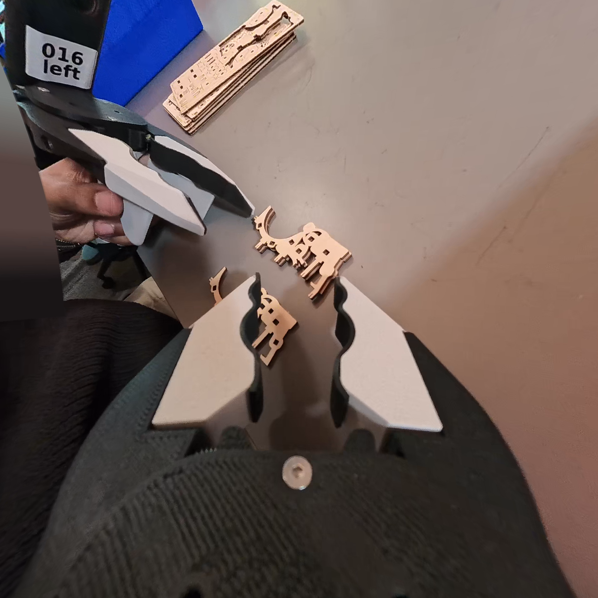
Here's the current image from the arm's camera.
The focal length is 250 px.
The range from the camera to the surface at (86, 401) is 17.0 cm.
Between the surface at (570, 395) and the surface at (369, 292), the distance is 9.6 cm.
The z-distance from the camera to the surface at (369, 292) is 15.2 cm.
